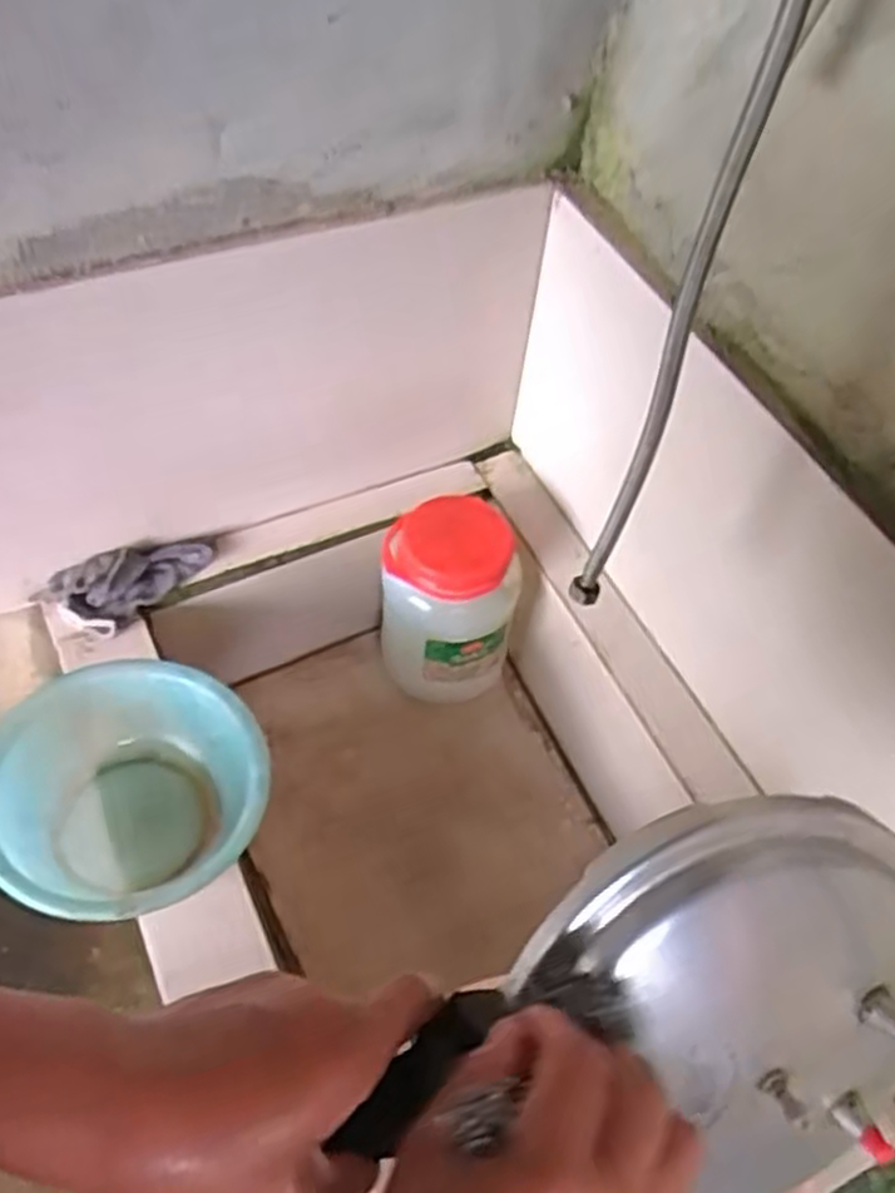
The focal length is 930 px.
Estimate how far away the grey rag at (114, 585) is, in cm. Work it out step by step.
Edge pixels: (61, 612), (217, 544)
True size ≈ 20.1 cm
Size in the image = √((217 - 61)² + (612 - 544)²) = 170 px
Depth = focal length · true size / size in the image = 930 · 20.1 / 170 = 110.0 cm
